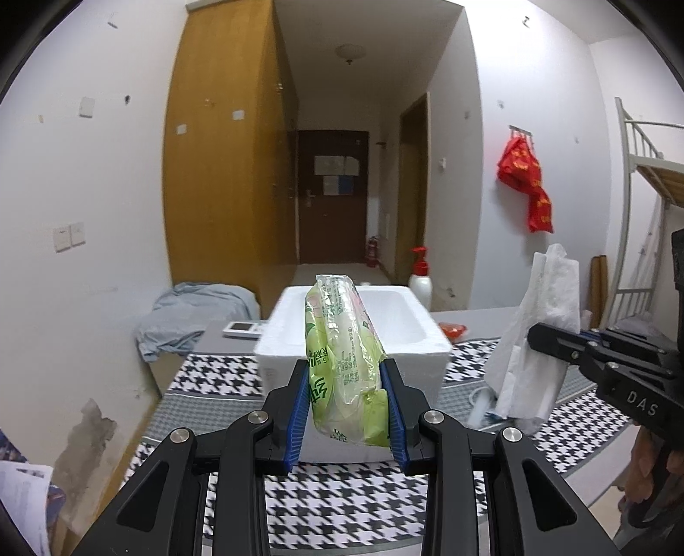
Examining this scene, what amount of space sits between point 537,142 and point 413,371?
1.86 meters

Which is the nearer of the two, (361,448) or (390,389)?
(390,389)

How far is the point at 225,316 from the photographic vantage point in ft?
3.82

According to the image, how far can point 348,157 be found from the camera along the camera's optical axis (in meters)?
3.65

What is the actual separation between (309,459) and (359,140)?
402.9 centimetres

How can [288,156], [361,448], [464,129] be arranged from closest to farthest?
1. [361,448]
2. [464,129]
3. [288,156]

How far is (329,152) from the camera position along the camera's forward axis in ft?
11.84

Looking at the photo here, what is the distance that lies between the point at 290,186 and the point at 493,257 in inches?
97.36

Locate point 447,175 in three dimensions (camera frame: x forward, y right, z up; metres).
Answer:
(1.718, 0.754, 0.749)

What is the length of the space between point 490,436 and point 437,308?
2.04m

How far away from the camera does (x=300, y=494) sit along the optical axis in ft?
0.70

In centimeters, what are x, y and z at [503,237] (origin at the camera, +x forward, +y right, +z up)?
(139.8, 98.1, 26.6)

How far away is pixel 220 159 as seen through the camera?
125.4cm

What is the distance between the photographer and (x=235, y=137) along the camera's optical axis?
1225mm

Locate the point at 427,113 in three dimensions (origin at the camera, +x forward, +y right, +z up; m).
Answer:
(1.886, 0.717, 1.426)

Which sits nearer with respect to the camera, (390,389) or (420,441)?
(420,441)

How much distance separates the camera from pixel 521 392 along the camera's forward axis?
0.14 metres

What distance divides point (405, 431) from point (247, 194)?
1.46 m

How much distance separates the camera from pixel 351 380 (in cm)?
9.6

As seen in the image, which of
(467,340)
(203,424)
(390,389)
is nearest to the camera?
(390,389)

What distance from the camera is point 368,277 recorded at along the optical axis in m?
3.46

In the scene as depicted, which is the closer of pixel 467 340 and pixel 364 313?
pixel 364 313

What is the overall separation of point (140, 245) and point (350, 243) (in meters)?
3.20
